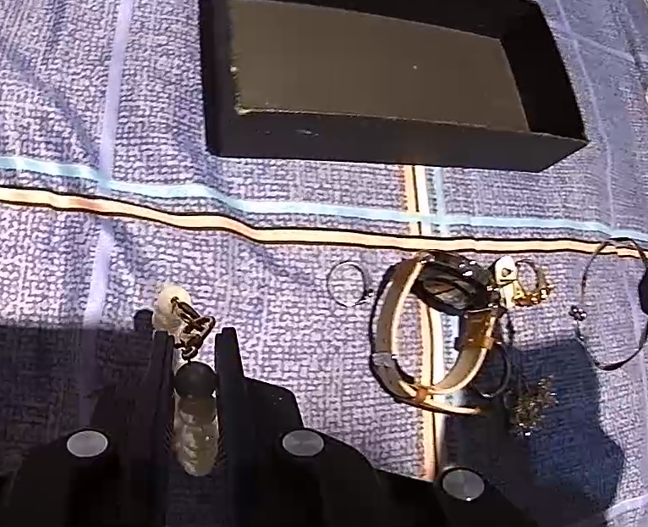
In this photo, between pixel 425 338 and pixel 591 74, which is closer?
pixel 425 338

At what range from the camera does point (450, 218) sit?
258 millimetres

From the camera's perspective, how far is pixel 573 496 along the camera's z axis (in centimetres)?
24.0

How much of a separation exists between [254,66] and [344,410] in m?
0.162

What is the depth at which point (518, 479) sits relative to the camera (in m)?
0.232

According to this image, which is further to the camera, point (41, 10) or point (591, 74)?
point (591, 74)

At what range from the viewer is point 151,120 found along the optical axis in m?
0.205

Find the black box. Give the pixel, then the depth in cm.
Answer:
(376, 147), 23.0 cm

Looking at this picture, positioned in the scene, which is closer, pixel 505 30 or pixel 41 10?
pixel 41 10

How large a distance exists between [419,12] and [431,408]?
0.693ft

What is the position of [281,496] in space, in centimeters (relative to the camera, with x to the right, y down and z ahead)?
(-0.5, 3.8, 7.8)

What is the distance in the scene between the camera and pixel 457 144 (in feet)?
0.781

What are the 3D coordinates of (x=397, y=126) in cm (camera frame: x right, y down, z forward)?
(3.2, -5.6, 21.3)

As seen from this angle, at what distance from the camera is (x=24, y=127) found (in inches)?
7.05

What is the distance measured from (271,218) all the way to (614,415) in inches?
9.01

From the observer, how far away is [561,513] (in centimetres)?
23.5

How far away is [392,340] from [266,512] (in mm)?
143

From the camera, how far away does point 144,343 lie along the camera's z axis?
0.603 feet
